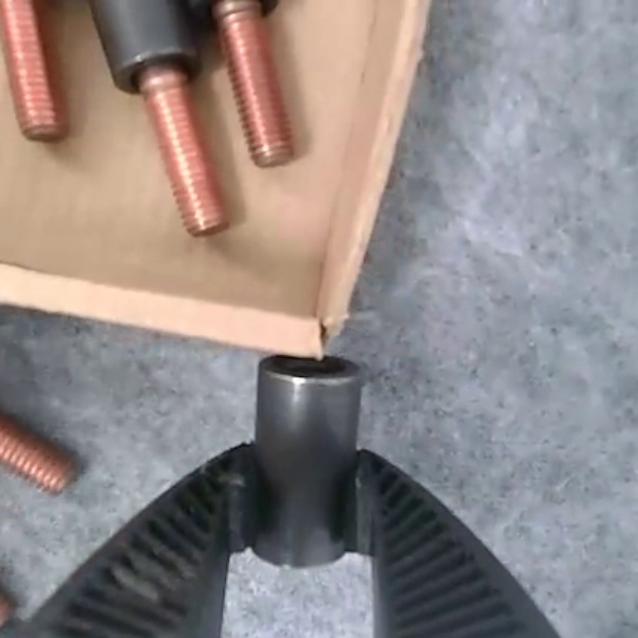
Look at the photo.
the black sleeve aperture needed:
1.7 centimeters.
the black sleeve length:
3.7 centimeters.
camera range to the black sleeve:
11.6 centimeters.
